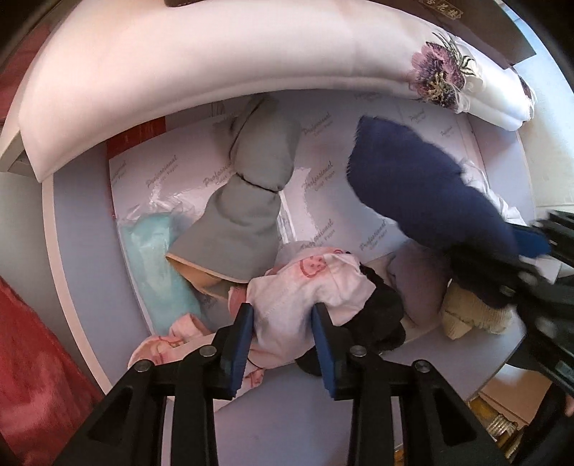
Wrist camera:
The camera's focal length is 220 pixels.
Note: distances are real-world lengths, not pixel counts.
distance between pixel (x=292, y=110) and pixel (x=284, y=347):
186mm.
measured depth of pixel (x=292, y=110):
173mm.
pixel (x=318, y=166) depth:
179mm.
